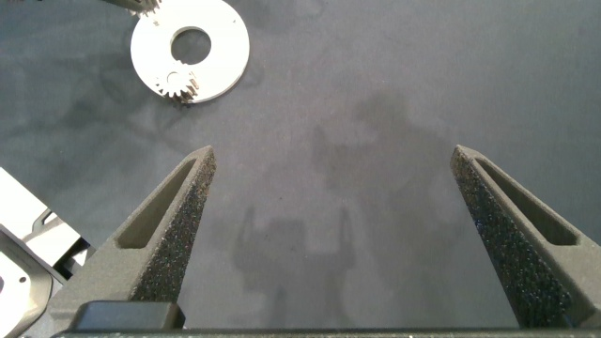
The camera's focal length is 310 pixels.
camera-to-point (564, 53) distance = 39 centimetres
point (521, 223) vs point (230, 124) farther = Point (230, 124)
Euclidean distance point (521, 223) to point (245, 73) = 34 centimetres
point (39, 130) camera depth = 35 centimetres
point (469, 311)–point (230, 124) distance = 35 centimetres
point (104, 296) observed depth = 7 centimetres
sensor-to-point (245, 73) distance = 37 centimetres
